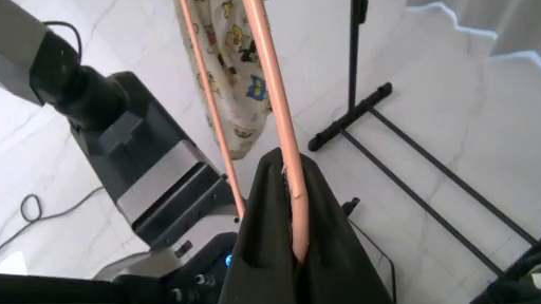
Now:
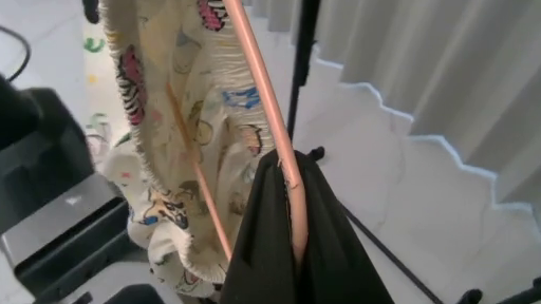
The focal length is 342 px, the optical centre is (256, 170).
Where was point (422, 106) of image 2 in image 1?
[506, 20]
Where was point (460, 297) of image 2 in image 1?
out of view
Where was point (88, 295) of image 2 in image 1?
[188, 242]
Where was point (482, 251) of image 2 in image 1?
out of view
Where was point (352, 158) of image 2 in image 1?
[424, 91]
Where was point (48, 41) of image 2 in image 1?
[113, 15]
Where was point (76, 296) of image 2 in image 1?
[180, 243]
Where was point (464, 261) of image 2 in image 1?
out of view
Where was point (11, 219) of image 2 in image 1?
[121, 187]
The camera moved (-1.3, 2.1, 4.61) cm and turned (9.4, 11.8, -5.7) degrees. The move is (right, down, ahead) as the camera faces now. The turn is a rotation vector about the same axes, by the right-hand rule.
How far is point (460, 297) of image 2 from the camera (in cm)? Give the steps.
In image 1: out of view, so can't triangulate
Depth: about 107.2 cm
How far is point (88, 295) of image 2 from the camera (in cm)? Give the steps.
In image 1: (188, 242)
Lens distortion: small
Without the rotation = (188, 242) rotated by (-9.4, -11.8, 5.7) degrees = (94, 299)
Parallax in x = 94 - 88 = 6 px, too small to triangulate
Depth: about 36.7 cm
